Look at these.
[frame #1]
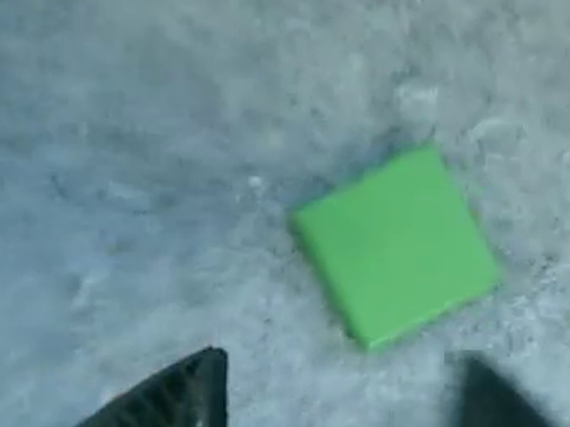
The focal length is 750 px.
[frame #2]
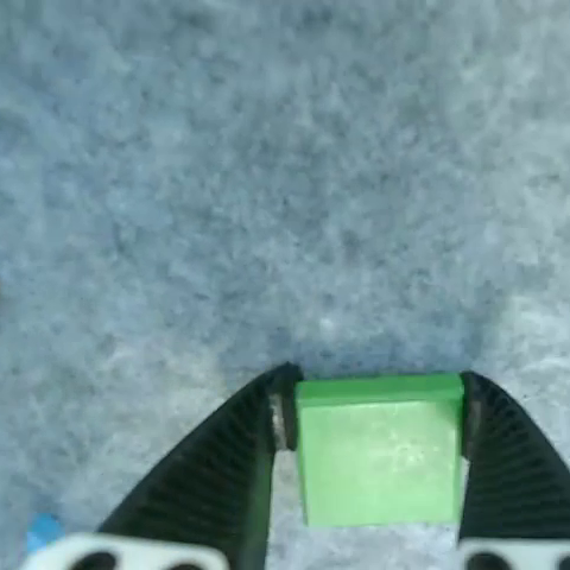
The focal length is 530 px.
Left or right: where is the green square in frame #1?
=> right
